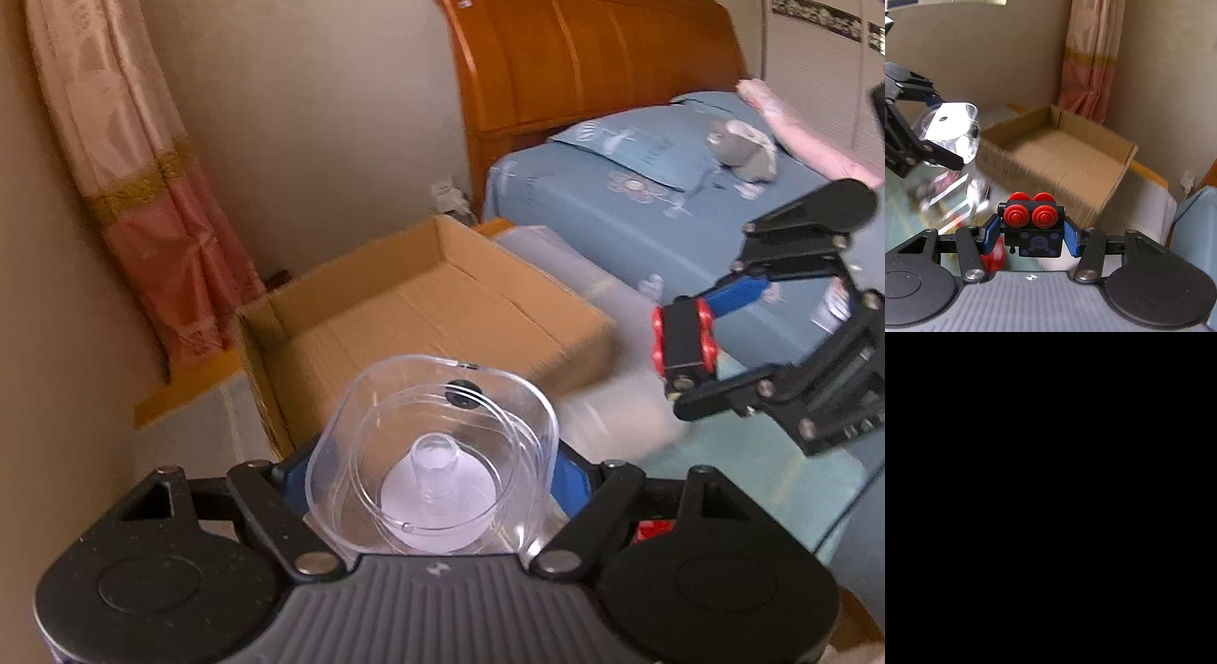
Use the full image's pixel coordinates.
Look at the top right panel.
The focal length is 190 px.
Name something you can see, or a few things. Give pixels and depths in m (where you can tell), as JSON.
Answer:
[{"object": "box", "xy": [1063, 156], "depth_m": 0.430}, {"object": "red toy", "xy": [993, 258]}]

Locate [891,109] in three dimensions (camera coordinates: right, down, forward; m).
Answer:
(-0.125, -0.048, 0.108)

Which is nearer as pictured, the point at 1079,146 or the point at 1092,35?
the point at 1079,146

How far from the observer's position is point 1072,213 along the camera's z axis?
26.5 centimetres

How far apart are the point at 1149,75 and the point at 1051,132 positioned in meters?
0.78

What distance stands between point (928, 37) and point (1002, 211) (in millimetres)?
491

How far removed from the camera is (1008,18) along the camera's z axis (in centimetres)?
48.1

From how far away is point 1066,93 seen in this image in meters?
0.89

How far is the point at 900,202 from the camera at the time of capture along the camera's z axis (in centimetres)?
26.9

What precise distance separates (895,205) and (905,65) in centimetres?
33.7

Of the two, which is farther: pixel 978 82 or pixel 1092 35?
pixel 1092 35

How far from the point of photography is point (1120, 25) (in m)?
0.65

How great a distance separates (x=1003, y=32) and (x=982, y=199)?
0.54 m

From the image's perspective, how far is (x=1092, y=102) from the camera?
83.1 cm

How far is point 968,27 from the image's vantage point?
15.65 inches

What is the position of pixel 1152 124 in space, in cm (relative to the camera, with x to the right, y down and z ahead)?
(59.4, -24.3, 98.4)

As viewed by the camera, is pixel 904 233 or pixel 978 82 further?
pixel 978 82

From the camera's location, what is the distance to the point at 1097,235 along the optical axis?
0.287ft
